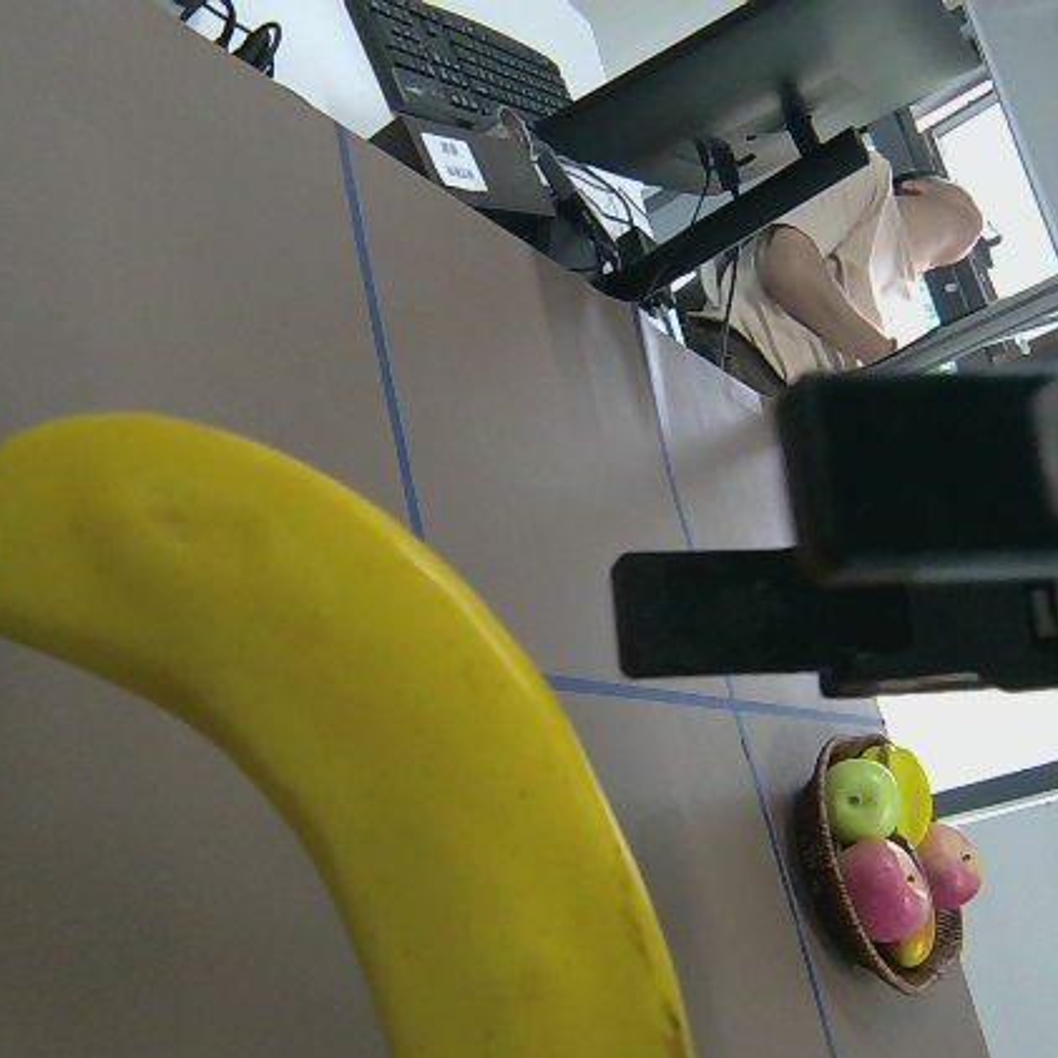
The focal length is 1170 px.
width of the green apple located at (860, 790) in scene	6.5 centimetres.
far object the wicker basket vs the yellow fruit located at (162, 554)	The wicker basket.
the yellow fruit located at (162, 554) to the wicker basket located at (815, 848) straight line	91.5 centimetres.
